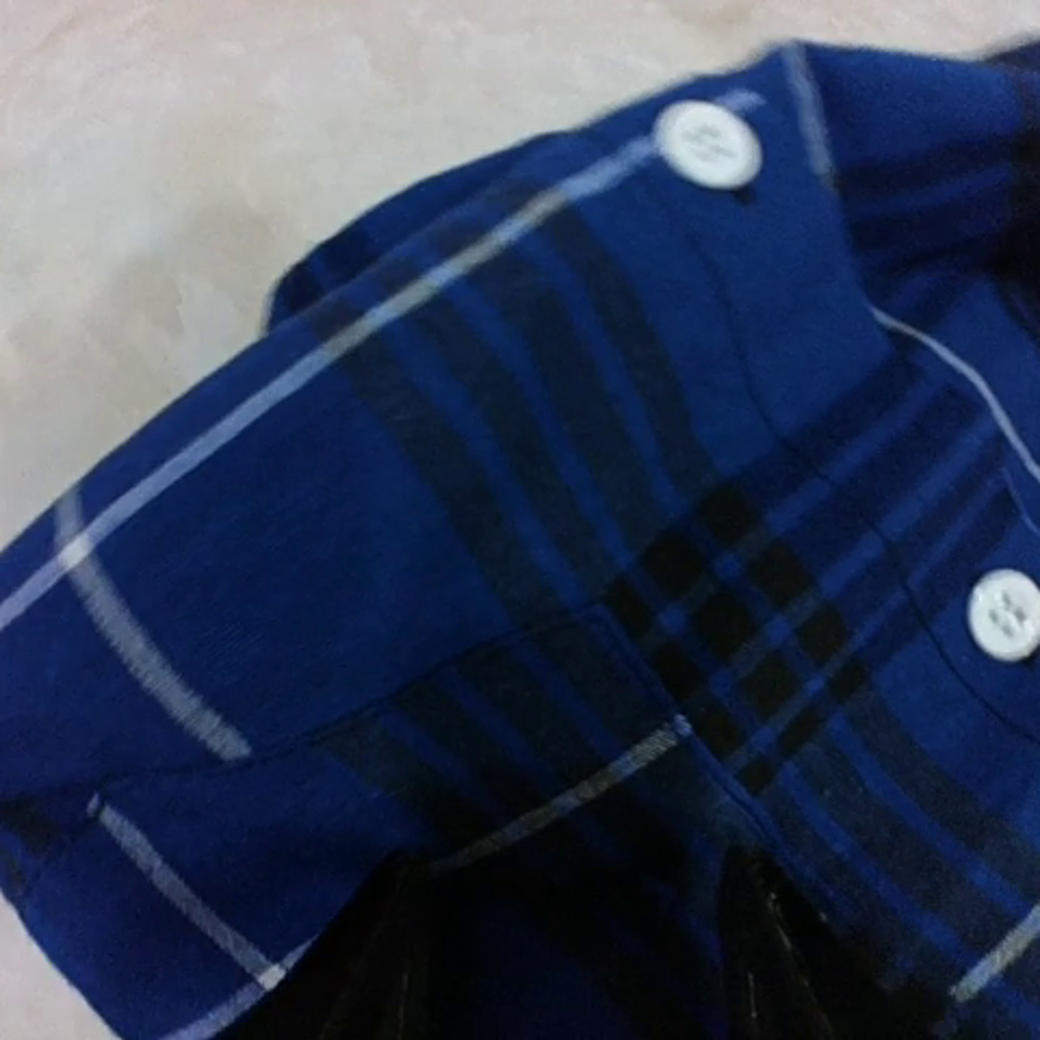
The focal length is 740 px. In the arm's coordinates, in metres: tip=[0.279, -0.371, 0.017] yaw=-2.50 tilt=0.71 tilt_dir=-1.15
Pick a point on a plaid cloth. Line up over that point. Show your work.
Plaid cloth: at (553, 568)
Where the gripper would land: (578, 890)
Offset right in the image: about -0.007 m
Offset up in the image: about 0.043 m
Image right, in the arm's axes = (cos(yaw), sin(yaw)) = (cos(-2.50), sin(-2.50)) = (-0.801, -0.598)
Image up, in the arm's axes = (-sin(yaw), cos(yaw)) = (0.598, -0.801)
Move = offset right * image right + offset up * image up = -0.007 * (-0.801, -0.598) + 0.043 * (0.598, -0.801) = (0.031, -0.030) m
Goal = tip + move = (0.279, -0.371) + (0.031, -0.030) = (0.310, -0.401) m
Length of the move = sqrt(0.031^2 + (-0.030)^2) = 0.043 m
Already lined up (within 0.02 m)? 0.043 >= 0.02, so no
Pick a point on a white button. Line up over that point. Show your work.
White button: at (707, 141)
Where the gripper would land: (578, 890)
Offset right in the image: about 0.010 m
Offset up in the image: about 0.095 m
Image right, in the arm's axes = (cos(yaw), sin(yaw)) = (cos(-2.50), sin(-2.50)) = (-0.801, -0.598)
Image up, in the arm's axes = (-sin(yaw), cos(yaw)) = (0.598, -0.801)
Move = offset right * image right + offset up * image up = 0.010 * (-0.801, -0.598) + 0.095 * (0.598, -0.801) = (0.049, -0.082) m
Goal = tip + move = (0.279, -0.371) + (0.049, -0.082) = (0.328, -0.453) m
Length of the move = sqrt(0.049^2 + (-0.082)^2) = 0.096 m
Already lined up (within 0.02 m)? 0.096 >= 0.02, so no
